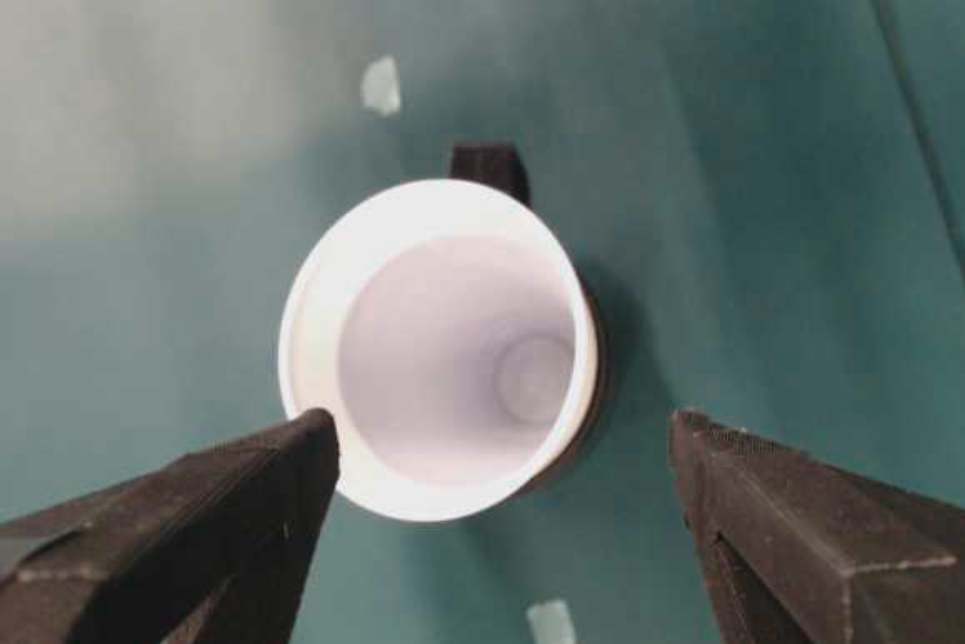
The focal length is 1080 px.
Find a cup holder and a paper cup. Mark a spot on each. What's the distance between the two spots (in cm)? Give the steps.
Cup holder: pixel (585, 376), depth: about 24.9 cm
Paper cup: pixel (442, 351), depth: about 30.6 cm
Offset across the image: about 3.8 cm
Depth offset = 30.6 - 24.9 = 5.7 cm
Straight-line distance = sqrt(offset across the image^2 + depth offset^2) = sqrt(3.8^2 + 5.7^2) = 6.9 cm
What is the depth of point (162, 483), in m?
0.107
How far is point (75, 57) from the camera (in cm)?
36.3
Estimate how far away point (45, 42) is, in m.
0.365
